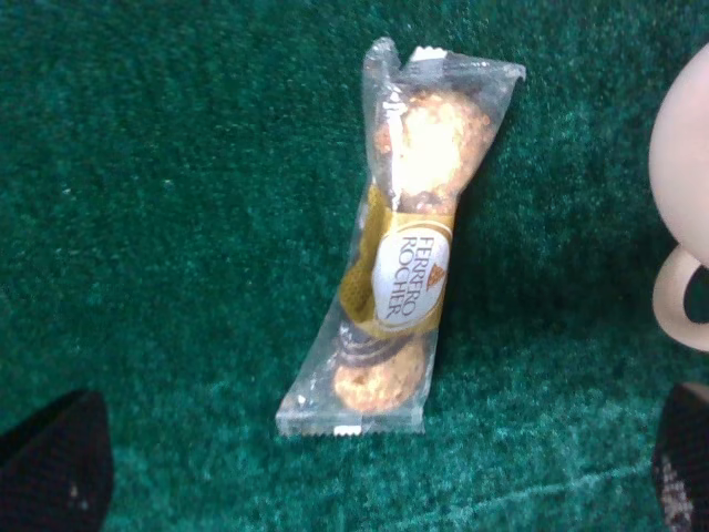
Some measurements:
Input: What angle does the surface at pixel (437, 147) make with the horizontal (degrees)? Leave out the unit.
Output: 20
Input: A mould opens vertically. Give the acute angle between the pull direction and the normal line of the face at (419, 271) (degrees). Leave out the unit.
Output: 31
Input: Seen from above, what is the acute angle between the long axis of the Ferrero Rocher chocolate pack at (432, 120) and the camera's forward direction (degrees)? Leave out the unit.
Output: 13
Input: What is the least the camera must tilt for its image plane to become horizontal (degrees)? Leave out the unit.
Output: 18
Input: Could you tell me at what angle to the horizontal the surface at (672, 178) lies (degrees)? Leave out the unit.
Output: 71
